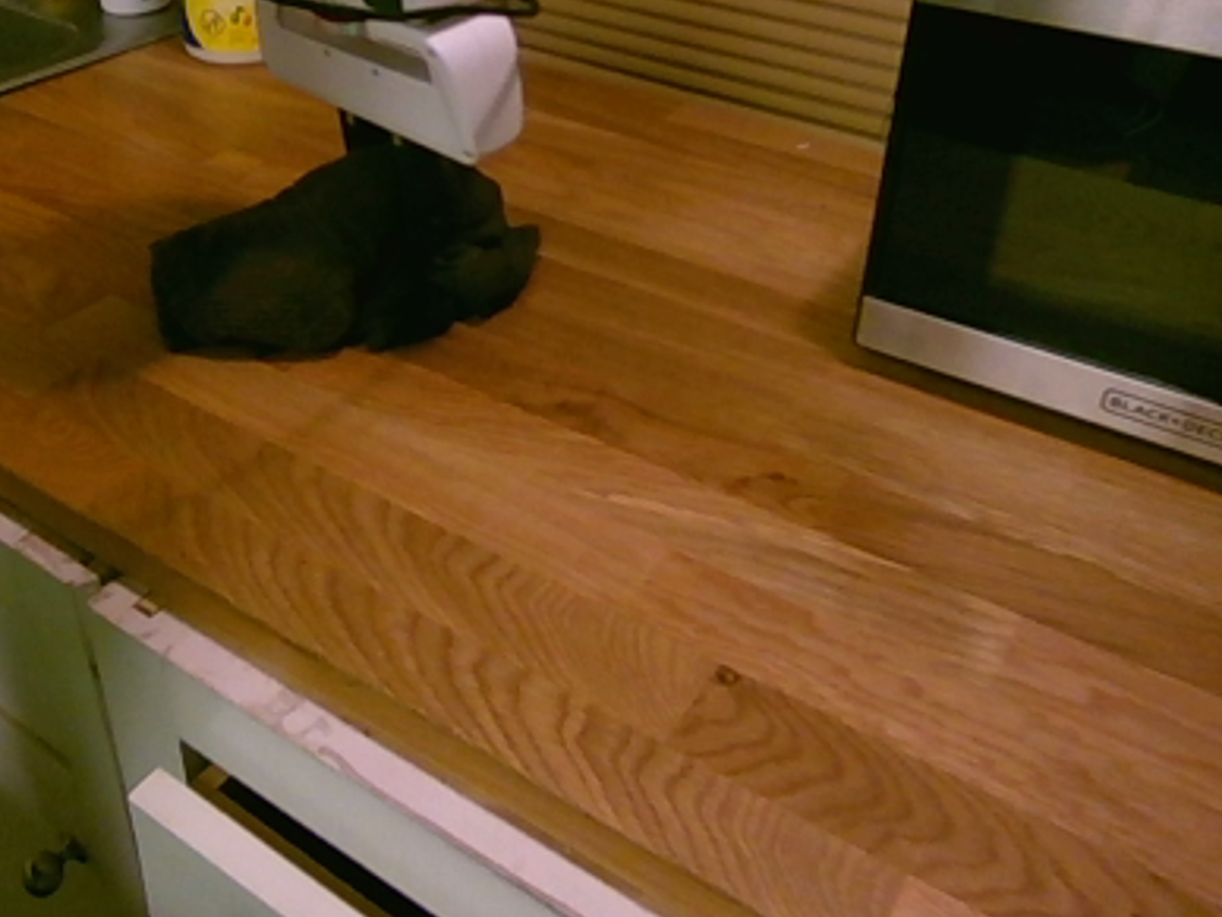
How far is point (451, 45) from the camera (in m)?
0.608
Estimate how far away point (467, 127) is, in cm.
62.6
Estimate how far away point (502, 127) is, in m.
0.640
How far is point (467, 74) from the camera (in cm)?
61.5
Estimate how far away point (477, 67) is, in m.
0.618
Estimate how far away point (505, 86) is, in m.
0.633
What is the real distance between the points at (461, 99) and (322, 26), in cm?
12.4
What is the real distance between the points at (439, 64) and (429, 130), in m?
0.051
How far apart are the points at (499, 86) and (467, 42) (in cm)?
3.0
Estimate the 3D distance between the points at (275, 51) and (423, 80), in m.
0.146
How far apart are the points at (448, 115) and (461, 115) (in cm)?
1.4
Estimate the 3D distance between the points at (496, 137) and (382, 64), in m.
0.077
